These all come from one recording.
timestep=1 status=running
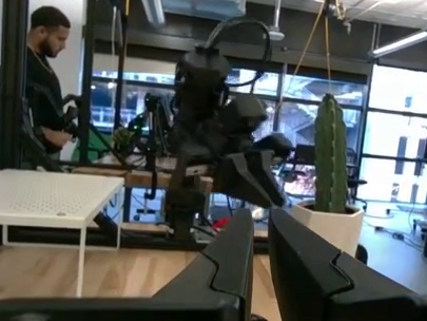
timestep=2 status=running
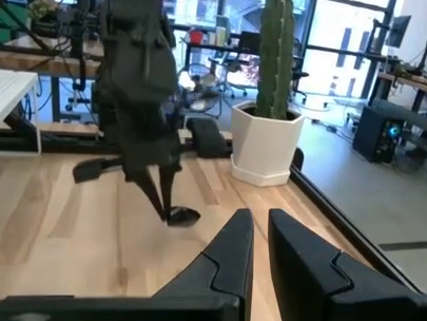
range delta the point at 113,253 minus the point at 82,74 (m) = -1.13
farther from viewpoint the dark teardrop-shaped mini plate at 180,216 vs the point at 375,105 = point at 375,105
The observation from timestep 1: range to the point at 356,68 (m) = 4.65
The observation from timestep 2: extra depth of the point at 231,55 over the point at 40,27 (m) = 2.85
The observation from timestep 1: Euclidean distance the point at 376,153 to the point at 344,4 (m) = 2.04
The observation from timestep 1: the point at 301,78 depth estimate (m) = 4.65
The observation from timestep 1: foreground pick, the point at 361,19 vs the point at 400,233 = point at 400,233
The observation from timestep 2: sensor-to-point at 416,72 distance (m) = 3.53
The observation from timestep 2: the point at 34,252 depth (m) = 0.42
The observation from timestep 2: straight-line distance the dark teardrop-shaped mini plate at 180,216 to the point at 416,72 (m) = 3.87
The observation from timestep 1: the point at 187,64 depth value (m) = 0.45
